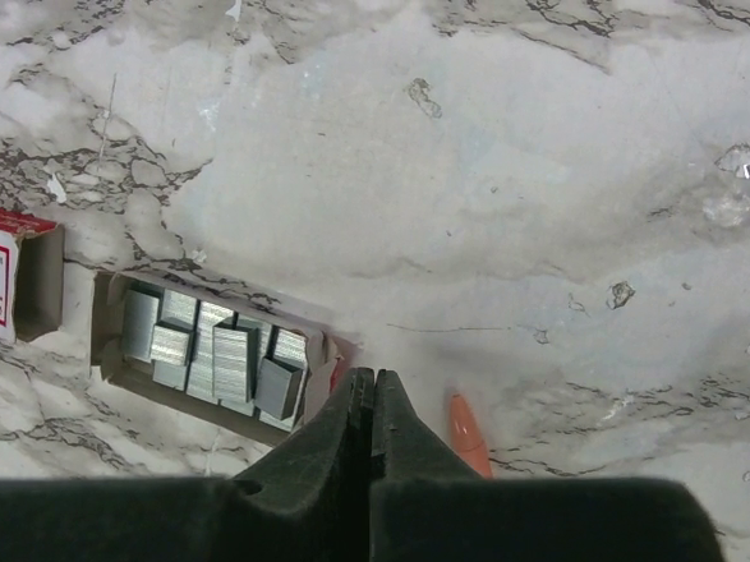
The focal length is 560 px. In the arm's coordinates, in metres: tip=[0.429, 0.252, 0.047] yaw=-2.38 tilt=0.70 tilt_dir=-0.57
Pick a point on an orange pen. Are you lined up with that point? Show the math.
Orange pen: pixel (461, 418)
Where the gripper would land if lowered vertically: (397, 351)
Gap right in the image ≈ 0.022 m
Gap up in the image ≈ -0.019 m
Image right, in the arm's axes = (cos(yaw), sin(yaw)) = (cos(-2.38), sin(-2.38)) = (-0.724, -0.690)
Image up, in the arm's axes = (-sin(yaw), cos(yaw)) = (0.690, -0.724)
Move = gap right × image right + gap up × image up = 0.022 × (-0.724, -0.690) + (-0.019) × (0.690, -0.724) = (-0.029, -0.001) m
New position = tip + move = (0.429, 0.252) + (-0.029, -0.001) = (0.400, 0.251) m
Distance to move = √((-0.029)² + (-0.001)²) = 0.029 m
Lined up (within 0.02 m)? 0.029 ≥ 0.02, so no
